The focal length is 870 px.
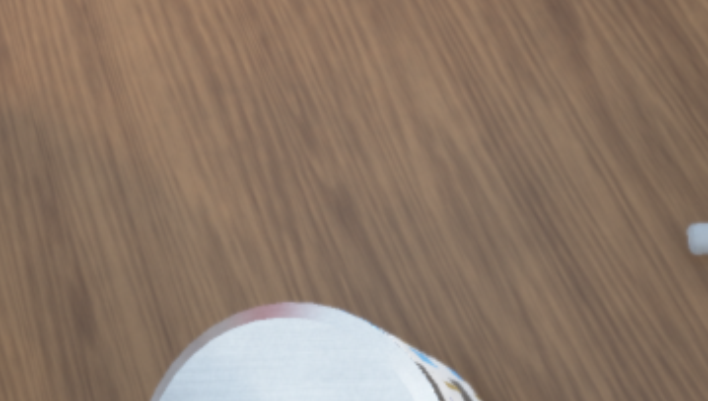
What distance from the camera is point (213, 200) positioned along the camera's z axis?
33.1cm

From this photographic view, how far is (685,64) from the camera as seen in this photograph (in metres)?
0.301

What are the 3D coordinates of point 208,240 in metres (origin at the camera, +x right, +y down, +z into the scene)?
(-0.056, 0.015, 0.327)

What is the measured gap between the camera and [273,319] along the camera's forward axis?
7.75 inches

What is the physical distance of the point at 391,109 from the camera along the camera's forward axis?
322 millimetres

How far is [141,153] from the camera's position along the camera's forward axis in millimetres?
344

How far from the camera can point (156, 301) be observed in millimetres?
326

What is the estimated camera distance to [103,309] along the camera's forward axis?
13.00 inches

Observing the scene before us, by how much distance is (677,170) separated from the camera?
29.3cm

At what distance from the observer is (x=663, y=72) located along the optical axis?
30.2cm
